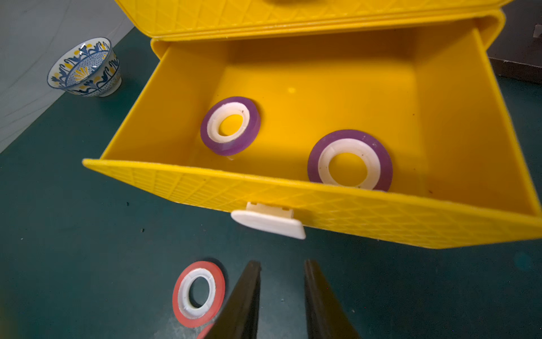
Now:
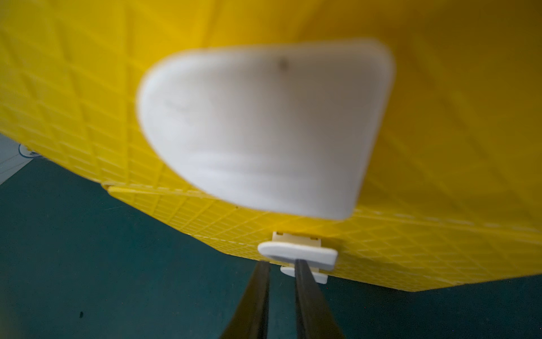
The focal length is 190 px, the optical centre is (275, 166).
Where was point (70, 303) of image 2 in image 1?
[119, 195]
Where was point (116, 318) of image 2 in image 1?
[157, 202]
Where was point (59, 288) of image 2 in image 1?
[108, 186]
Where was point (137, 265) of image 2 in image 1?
hidden
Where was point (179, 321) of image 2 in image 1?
hidden
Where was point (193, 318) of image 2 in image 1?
hidden
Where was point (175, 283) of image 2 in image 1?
hidden
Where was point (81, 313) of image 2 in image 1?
[129, 202]
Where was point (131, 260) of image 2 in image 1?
hidden
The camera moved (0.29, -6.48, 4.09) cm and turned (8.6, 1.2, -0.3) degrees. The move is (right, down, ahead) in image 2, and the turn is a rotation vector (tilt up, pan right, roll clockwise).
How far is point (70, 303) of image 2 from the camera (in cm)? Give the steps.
Match in image 1: (119, 195)
Lens distortion: small, but non-square pixels can throw off triangulation
Depth by eye ≈ 20.8 cm
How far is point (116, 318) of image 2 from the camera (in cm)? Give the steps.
Match in image 1: (157, 202)
Lens distortion: small, but non-square pixels can throw off triangulation
Depth by eye ≈ 19.3 cm
